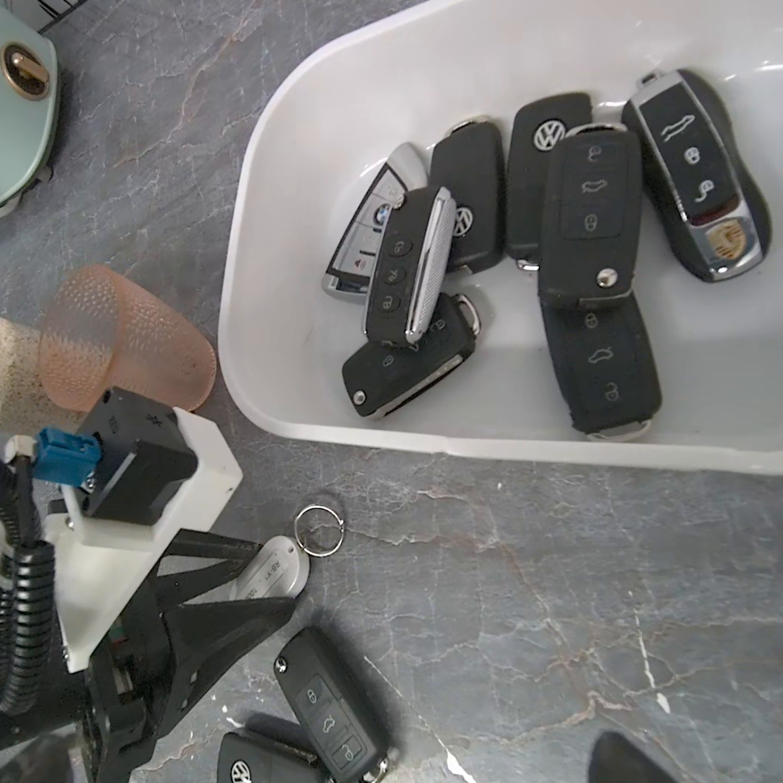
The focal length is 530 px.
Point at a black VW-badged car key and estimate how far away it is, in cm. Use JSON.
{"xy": [470, 153], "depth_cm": 24.1}
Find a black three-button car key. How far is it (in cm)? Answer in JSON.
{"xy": [323, 690], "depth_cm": 24.7}
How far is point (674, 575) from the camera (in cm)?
19.6
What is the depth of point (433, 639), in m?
0.240
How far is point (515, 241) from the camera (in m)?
0.225
